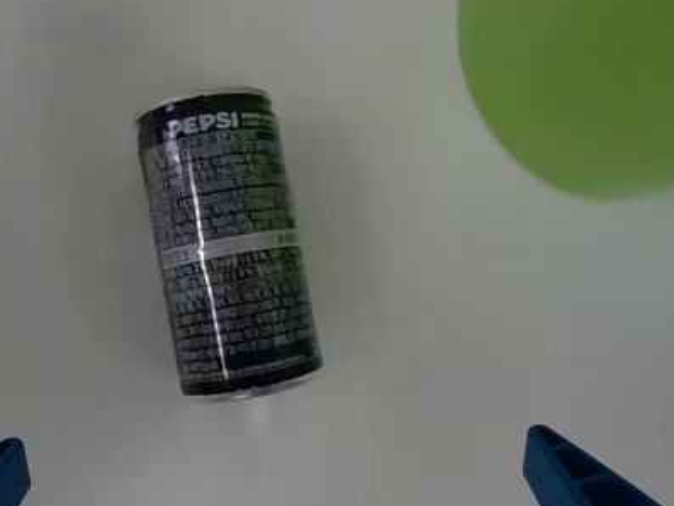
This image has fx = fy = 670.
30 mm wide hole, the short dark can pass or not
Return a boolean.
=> False
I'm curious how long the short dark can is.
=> I make the short dark can about 102 mm.
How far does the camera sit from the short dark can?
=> Roughly 221 mm.
